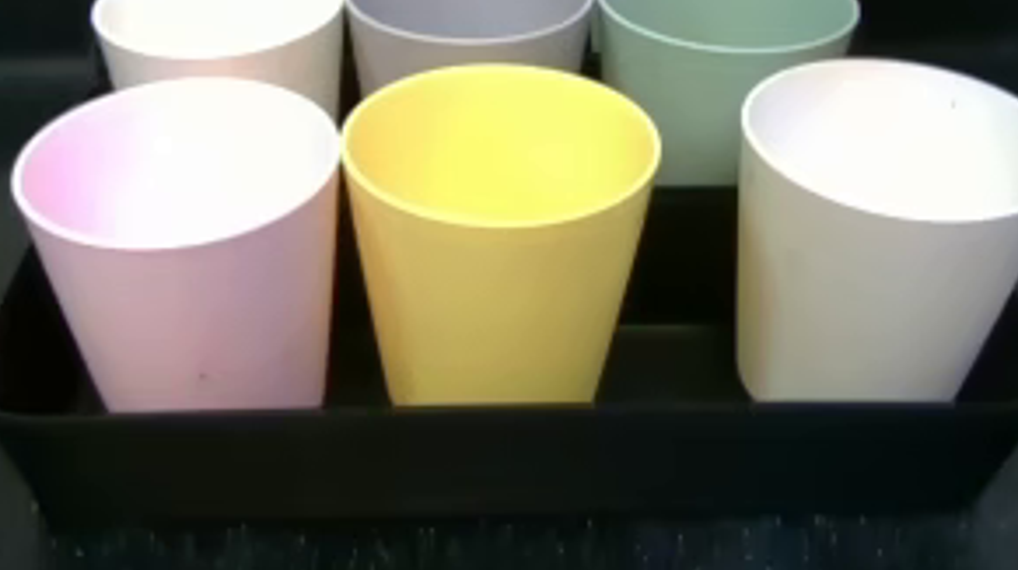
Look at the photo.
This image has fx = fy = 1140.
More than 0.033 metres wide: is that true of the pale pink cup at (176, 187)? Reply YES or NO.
YES
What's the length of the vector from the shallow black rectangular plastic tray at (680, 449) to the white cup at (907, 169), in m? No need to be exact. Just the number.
0.09
